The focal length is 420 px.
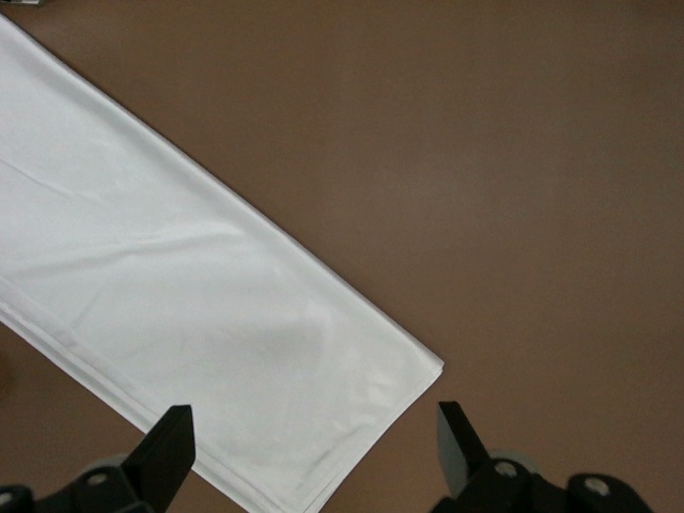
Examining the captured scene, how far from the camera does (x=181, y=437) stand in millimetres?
137

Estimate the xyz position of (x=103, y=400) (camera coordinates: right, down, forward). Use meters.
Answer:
(-0.305, 0.179, 0.517)

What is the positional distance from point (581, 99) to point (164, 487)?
1.772 feet

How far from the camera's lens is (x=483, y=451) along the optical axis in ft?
0.382

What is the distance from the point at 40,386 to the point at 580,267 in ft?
2.287

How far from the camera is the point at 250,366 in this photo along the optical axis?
51.9 centimetres

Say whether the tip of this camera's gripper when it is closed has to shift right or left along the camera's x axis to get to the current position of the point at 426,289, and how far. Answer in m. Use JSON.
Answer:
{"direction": "right", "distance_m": 0.111}

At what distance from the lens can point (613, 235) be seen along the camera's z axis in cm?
48.6

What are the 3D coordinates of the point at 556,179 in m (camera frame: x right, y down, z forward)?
(0.248, -0.093, 0.481)

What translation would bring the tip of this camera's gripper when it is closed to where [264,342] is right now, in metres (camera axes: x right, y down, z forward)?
(-0.089, 0.045, 0.349)

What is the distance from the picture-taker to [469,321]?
503 millimetres

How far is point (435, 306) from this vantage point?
505 millimetres

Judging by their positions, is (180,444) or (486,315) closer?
(180,444)

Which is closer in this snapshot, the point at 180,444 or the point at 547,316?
the point at 180,444

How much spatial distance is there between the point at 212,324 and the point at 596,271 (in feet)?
1.545

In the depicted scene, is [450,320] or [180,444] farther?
[450,320]

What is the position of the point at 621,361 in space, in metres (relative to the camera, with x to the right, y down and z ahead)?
(0.338, 0.127, 0.501)

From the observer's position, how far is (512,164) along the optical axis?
0.481m

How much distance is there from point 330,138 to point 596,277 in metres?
0.358

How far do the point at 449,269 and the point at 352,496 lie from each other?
1.073 feet

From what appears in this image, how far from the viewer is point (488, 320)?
0.502 metres

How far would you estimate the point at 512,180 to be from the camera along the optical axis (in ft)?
1.585

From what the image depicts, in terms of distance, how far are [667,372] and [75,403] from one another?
749 mm

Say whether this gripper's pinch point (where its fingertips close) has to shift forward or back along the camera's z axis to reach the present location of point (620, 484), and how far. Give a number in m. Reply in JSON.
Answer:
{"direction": "back", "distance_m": 0.069}

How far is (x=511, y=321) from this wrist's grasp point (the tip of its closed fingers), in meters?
0.398
